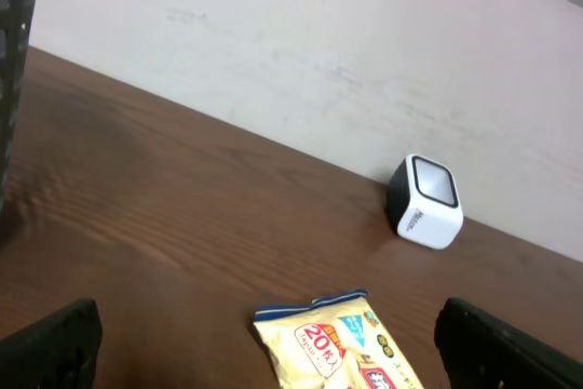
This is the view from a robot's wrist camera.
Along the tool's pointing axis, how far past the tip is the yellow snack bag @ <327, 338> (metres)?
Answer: Approx. 0.117 metres.
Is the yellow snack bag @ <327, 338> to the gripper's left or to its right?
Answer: Right for the yellow snack bag @ <327, 338>.
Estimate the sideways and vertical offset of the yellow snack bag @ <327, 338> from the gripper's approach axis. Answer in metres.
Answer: The gripper should go 0.049 metres to the right and 0.139 metres down.
